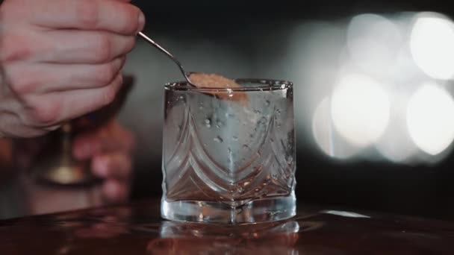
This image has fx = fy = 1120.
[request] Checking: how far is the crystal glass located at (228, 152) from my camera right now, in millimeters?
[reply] Somewhere near 645 millimeters.
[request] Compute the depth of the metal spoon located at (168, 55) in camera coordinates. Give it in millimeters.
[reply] Approximately 708 millimeters.
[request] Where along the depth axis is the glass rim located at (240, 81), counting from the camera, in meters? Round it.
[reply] I'd say 0.70 meters.
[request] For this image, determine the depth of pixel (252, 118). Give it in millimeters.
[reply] I'd estimate 644 millimeters.
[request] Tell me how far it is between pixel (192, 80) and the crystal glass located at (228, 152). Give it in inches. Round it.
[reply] Close to 3 inches.
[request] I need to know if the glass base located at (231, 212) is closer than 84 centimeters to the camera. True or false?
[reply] True.
